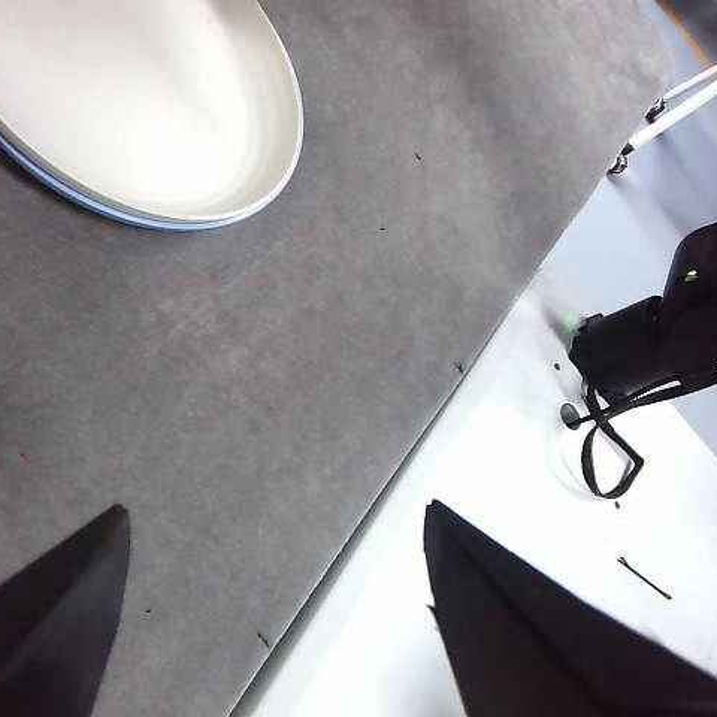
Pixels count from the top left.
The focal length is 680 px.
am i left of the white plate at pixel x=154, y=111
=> no
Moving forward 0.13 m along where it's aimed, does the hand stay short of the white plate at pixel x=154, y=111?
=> yes
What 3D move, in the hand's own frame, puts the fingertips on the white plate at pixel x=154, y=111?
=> left: 0.071 m, then up: 0.068 m, then forward: 0.299 m
